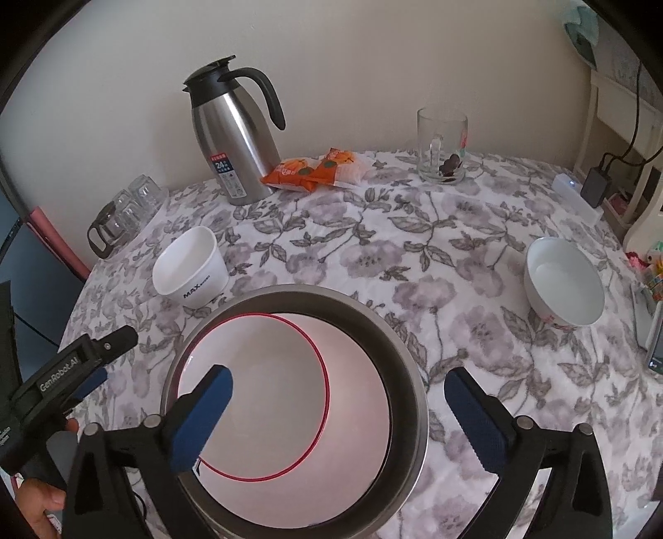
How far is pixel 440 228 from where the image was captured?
308 millimetres

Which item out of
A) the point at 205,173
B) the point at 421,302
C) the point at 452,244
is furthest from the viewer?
the point at 205,173

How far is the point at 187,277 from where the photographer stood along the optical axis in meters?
0.360

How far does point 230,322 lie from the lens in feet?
0.573

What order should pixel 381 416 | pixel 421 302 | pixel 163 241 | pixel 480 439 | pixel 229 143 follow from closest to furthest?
pixel 480 439 < pixel 381 416 < pixel 421 302 < pixel 229 143 < pixel 163 241

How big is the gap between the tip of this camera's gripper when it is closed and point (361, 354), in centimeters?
6.1

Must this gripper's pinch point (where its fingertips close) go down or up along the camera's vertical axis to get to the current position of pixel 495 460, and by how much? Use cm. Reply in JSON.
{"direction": "down", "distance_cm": 1.7}

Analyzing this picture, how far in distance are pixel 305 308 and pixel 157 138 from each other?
659mm

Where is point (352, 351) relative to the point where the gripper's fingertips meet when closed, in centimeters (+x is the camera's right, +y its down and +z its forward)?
(1.1, 0.9, 6.1)

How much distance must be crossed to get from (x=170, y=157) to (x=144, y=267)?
13.08 inches

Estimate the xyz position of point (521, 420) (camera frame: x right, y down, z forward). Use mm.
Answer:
(62, 43, 60)

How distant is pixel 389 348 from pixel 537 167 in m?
0.518

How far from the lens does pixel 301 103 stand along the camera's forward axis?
40.9 centimetres

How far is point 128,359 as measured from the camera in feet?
0.981

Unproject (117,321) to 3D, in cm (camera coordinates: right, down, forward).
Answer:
(-41.6, 5.4, 34.9)

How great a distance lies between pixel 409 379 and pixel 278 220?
300 mm

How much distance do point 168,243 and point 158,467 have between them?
0.513m

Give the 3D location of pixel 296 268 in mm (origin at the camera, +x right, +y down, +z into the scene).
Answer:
(-51, -31, 324)

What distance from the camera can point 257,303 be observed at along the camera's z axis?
0.229 m

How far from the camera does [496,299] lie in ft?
0.804

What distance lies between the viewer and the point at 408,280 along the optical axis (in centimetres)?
28.1

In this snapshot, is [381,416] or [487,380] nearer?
[381,416]

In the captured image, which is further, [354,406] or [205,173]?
[205,173]

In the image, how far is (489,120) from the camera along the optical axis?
0.367 m

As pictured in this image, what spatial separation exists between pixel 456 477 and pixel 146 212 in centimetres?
76.8

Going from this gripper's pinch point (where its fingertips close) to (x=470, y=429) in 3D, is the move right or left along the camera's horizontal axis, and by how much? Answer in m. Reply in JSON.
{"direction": "right", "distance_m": 0.049}

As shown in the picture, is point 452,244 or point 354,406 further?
point 452,244
